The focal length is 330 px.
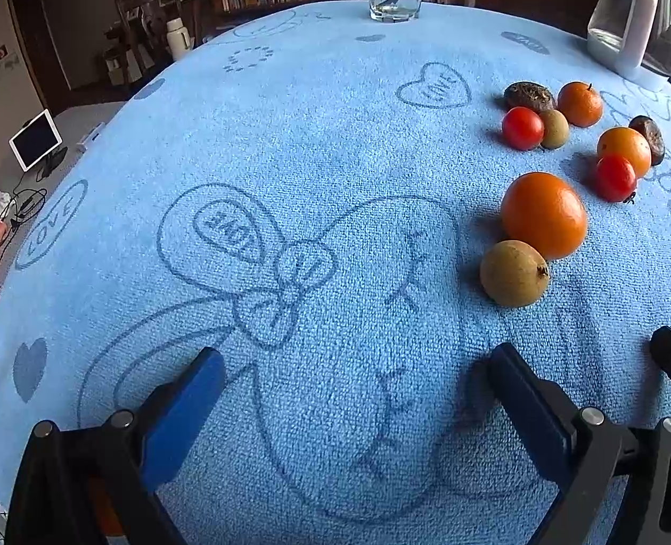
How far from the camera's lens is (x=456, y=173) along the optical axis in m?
0.162

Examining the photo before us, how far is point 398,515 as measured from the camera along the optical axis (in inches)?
3.20

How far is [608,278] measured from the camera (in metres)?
0.118

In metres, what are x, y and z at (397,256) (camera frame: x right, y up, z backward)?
(0.026, 0.007, -0.136)

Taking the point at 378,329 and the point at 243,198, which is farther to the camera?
the point at 243,198

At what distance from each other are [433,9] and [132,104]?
0.436 m

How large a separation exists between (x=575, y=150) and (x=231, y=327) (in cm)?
23.7

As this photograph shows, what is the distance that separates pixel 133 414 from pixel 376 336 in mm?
85

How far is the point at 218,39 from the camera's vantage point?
12.66 inches

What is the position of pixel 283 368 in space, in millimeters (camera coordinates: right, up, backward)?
(-19, -34, -113)

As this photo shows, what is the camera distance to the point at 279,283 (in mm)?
131

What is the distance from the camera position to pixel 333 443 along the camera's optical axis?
9.7cm

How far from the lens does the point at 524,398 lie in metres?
0.079

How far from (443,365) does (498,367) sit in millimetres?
19

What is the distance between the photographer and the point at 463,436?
93 mm

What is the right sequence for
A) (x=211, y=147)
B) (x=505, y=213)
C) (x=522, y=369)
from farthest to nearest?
(x=211, y=147), (x=505, y=213), (x=522, y=369)

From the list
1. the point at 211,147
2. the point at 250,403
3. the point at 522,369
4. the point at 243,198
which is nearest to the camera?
the point at 522,369

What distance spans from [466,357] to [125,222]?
0.182 meters

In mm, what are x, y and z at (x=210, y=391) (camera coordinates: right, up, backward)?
(-42, -40, -99)

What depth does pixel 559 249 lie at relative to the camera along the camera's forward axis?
115 mm

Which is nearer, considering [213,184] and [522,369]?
[522,369]

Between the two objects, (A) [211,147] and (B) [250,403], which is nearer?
(B) [250,403]

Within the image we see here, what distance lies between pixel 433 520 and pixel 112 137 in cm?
32.2
